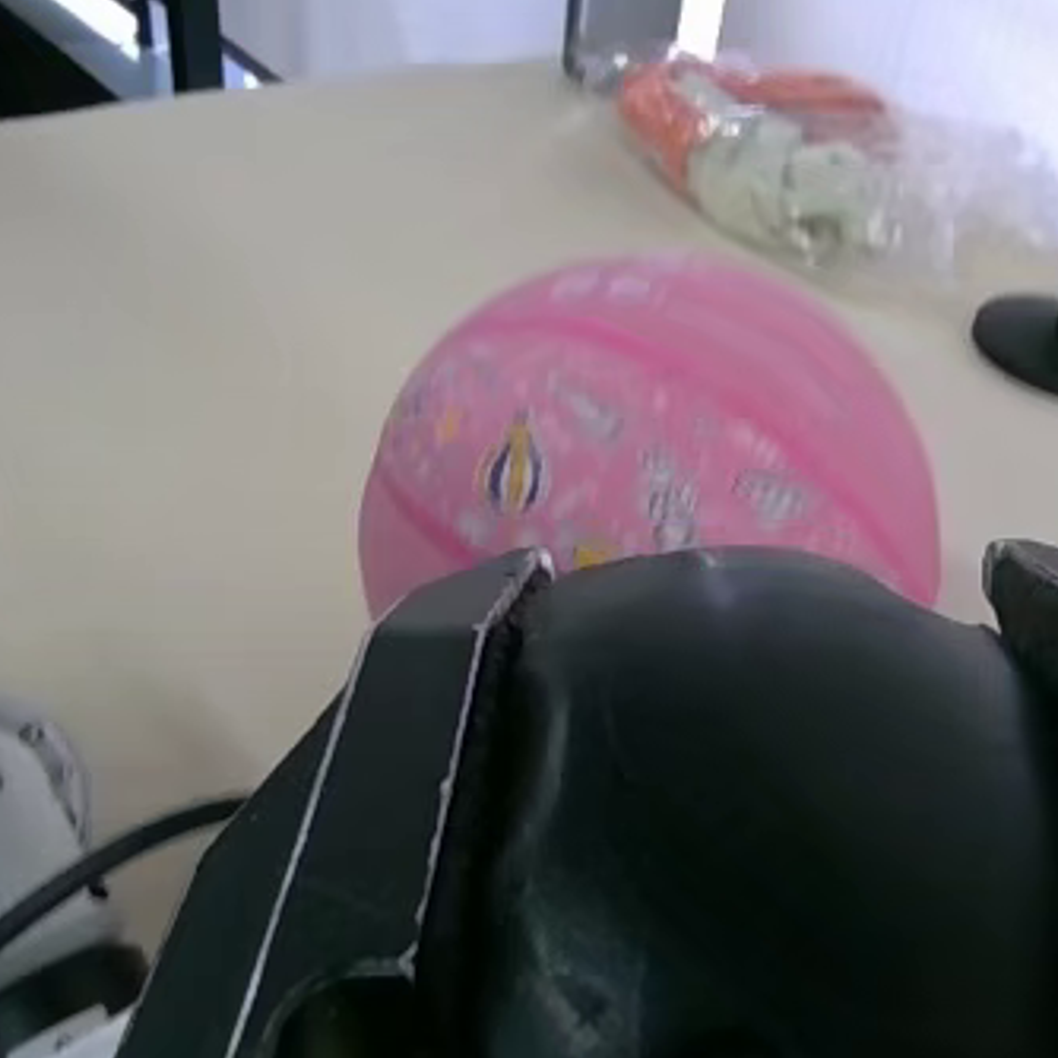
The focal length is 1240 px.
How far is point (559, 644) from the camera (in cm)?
7.5
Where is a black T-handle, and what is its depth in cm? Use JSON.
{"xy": [749, 929], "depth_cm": 6.2}
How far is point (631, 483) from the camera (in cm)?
30.6
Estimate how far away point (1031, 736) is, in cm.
7.3
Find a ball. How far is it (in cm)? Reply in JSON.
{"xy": [644, 441], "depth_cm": 30.8}
